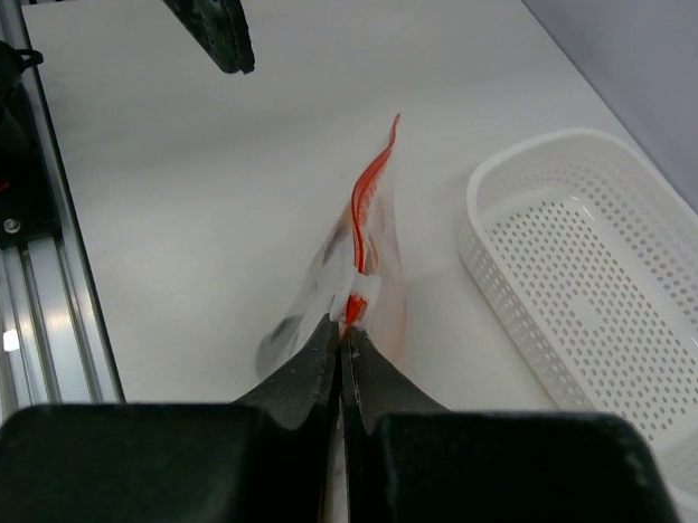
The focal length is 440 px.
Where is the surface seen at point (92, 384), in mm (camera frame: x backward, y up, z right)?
(-365, -104, -215)

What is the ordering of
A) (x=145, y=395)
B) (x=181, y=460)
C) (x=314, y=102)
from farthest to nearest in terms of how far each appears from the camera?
(x=314, y=102) → (x=145, y=395) → (x=181, y=460)

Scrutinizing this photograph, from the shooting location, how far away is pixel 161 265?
0.418 metres

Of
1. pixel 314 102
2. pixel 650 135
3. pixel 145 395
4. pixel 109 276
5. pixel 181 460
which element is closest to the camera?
pixel 181 460

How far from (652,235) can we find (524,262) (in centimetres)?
14.7

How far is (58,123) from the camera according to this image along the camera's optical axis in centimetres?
46.5

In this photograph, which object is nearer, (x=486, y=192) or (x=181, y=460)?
(x=181, y=460)

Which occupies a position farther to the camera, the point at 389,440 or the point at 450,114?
the point at 450,114

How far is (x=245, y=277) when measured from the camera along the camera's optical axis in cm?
42.6

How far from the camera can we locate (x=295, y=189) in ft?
1.569

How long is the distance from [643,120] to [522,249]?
1.022 feet

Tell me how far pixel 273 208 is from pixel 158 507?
0.446m

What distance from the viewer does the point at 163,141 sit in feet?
1.565

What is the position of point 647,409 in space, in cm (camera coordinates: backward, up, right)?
(-43.1, -14.8, 29.8)

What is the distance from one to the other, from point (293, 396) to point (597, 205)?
21.35 inches

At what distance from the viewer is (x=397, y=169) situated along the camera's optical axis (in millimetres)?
513

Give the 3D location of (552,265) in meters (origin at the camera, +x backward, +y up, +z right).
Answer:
(-0.487, -0.004, 0.227)

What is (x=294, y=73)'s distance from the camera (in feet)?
1.812

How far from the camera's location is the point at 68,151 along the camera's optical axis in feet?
1.488

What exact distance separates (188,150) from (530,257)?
396 mm

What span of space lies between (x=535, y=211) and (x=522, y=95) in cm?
19.8

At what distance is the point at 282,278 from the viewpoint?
432 mm

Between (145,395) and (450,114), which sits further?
(450,114)
